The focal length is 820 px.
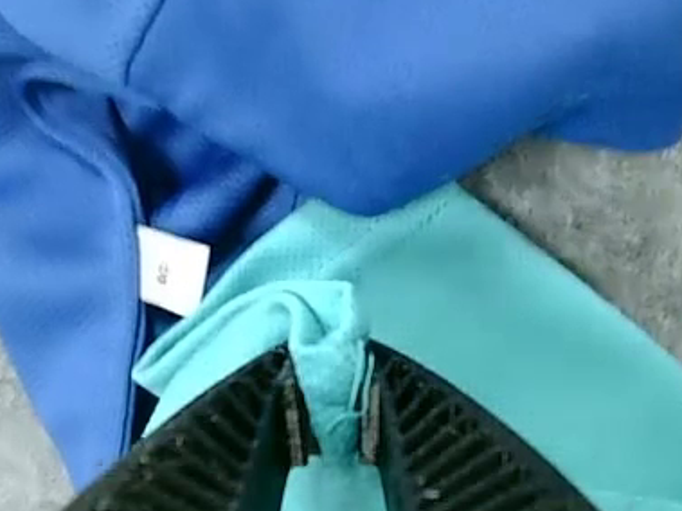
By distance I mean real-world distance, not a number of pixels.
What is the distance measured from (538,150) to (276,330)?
0.08m

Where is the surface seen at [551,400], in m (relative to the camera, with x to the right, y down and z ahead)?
(0.042, 0.029, 0.164)

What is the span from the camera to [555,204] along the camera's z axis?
18.1 centimetres

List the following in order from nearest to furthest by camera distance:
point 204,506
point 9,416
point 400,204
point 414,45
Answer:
point 204,506 < point 414,45 < point 400,204 < point 9,416

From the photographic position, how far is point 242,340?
14.7 cm

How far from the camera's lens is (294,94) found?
0.449 feet

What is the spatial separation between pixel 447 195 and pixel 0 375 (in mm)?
101

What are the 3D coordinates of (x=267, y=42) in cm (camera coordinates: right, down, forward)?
(-1.2, -3.5, 13.4)

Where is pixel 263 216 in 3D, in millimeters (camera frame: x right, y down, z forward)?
(-16, -8, 173)

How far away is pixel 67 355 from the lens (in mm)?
163

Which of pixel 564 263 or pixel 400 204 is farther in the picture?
pixel 564 263

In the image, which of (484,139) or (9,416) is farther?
(9,416)

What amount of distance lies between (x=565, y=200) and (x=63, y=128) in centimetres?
10.8

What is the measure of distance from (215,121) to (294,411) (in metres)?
0.05

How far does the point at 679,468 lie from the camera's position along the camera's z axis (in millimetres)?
163

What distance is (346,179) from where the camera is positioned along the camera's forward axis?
0.14 meters

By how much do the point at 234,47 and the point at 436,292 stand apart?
0.06 metres

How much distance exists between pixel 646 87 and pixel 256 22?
64 millimetres

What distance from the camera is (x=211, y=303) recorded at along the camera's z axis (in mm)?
154

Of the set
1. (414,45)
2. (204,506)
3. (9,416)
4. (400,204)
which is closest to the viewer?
(204,506)

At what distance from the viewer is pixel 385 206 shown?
0.15 m

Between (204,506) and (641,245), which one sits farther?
(641,245)

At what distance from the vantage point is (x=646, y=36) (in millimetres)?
120
